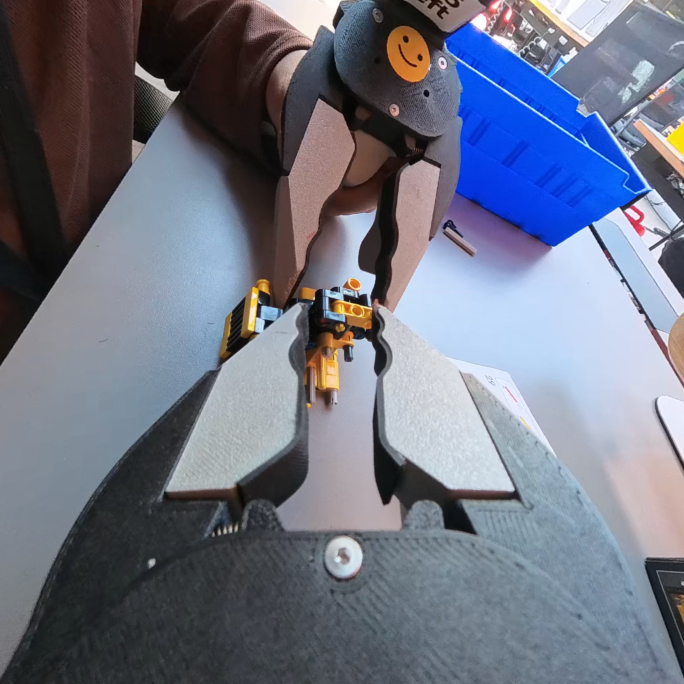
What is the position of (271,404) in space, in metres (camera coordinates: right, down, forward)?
(-0.018, 0.016, 0.083)

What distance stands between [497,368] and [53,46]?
0.311 m

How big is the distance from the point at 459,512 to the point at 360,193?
19.3 centimetres

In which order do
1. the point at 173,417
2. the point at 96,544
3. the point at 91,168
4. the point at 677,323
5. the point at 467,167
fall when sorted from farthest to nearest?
the point at 467,167
the point at 677,323
the point at 91,168
the point at 173,417
the point at 96,544

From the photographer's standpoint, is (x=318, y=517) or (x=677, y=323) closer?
(x=318, y=517)

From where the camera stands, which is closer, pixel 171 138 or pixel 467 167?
pixel 171 138

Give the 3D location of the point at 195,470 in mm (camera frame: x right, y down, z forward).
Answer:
(-31, 27, 67)

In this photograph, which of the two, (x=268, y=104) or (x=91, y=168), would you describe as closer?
(x=91, y=168)

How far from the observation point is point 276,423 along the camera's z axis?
3.05 inches

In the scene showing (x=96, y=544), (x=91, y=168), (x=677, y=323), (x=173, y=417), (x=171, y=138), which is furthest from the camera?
(x=677, y=323)

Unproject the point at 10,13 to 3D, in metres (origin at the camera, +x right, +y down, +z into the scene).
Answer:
(-0.119, -0.118, 0.113)

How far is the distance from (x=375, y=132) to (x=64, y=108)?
0.486 feet

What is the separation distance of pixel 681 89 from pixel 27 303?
572.9 cm

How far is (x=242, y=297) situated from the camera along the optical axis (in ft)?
0.640

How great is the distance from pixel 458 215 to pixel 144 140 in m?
0.341

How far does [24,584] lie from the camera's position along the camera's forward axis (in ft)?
0.351

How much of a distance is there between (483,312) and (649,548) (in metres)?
0.202

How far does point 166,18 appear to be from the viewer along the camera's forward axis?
0.226 metres

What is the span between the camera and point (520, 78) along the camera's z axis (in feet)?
1.372

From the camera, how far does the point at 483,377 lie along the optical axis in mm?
239

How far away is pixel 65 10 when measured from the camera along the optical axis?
0.129m

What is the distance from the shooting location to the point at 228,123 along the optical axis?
0.799 ft

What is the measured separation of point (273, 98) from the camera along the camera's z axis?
20.6cm
